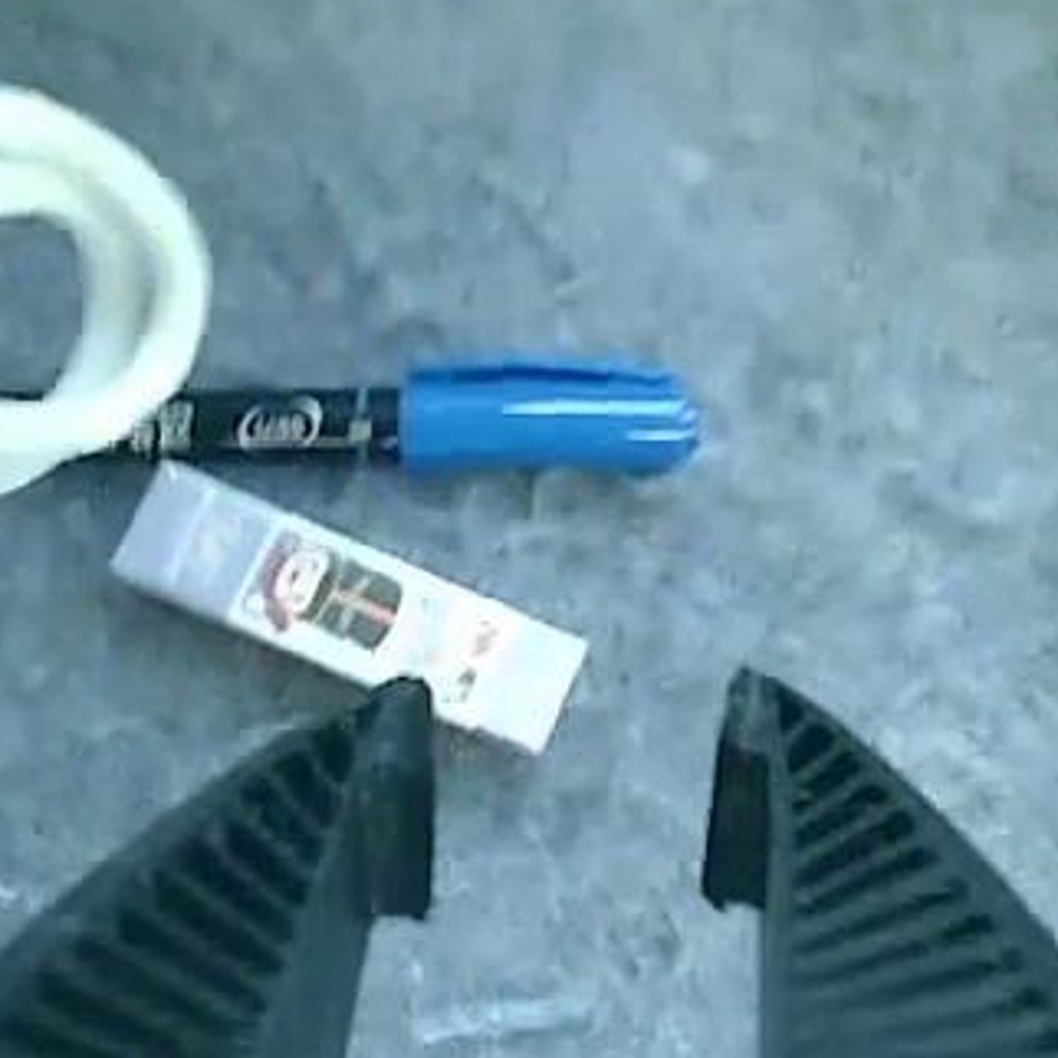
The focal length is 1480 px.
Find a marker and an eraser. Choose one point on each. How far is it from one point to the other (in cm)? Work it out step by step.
Marker: at (409, 425), depth ≈ 20.4 cm
Eraser: at (346, 612), depth ≈ 19.3 cm
Difference across the image ≈ 2.6 cm
Depth difference = 20.4 − 19.3 = 1.1 cm
Straight-line distance = √(difference across the image² + depth difference²) = √(2.6² + 1.1²) = 2.8 cm
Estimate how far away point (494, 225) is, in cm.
22.2
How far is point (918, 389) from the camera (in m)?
0.217
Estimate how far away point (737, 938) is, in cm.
19.8
